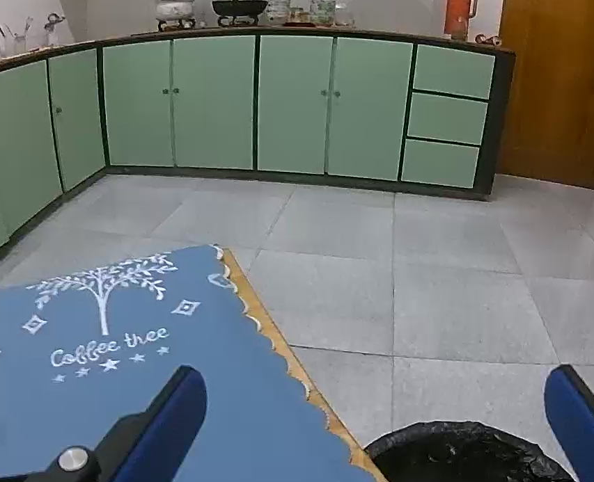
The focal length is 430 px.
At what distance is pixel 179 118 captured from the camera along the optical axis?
2.158 meters

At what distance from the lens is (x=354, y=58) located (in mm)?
1847

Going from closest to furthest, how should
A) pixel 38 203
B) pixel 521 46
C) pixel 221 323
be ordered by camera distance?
1. pixel 221 323
2. pixel 38 203
3. pixel 521 46

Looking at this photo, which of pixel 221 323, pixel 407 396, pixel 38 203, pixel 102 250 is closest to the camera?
pixel 221 323

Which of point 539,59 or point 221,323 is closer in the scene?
point 221,323

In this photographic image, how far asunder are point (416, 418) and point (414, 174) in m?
1.402

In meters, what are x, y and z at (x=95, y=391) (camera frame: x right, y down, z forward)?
(-0.193, 0.134, 0.349)

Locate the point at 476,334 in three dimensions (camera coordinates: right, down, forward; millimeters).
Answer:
(524, 279, 1161)

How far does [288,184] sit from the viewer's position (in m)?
2.200

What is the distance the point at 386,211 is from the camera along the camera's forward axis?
76.05 inches

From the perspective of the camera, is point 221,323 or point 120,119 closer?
point 221,323

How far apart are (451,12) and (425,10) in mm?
404

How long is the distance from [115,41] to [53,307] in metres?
2.081

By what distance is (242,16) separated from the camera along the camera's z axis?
2.126 metres

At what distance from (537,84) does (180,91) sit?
205.4 cm

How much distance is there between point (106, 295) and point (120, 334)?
0.253 feet

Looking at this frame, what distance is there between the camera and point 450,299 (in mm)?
1325

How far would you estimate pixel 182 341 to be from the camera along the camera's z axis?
411mm

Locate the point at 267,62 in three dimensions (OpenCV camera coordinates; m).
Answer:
(-0.169, -0.854, 1.934)

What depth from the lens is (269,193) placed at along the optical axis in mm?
2093

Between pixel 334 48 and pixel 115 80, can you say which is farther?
pixel 115 80

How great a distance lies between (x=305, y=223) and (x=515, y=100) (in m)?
1.557

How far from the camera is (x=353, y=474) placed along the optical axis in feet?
0.929
